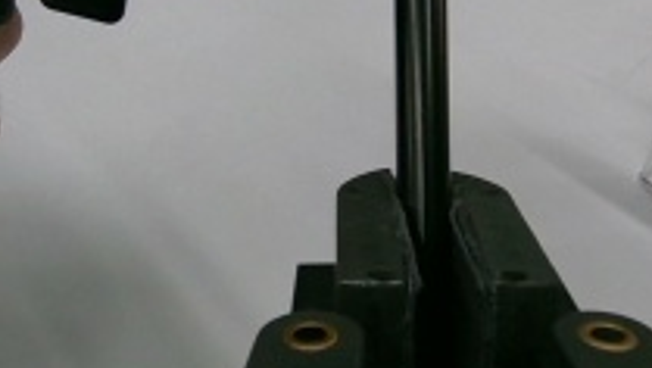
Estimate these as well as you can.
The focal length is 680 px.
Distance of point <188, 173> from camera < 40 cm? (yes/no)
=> Yes.
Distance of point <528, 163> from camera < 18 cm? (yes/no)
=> No.
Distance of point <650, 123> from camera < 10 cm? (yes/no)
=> No.
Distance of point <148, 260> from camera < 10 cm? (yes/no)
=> No.
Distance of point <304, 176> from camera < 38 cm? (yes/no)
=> Yes.
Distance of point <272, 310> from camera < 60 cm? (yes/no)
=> Yes.
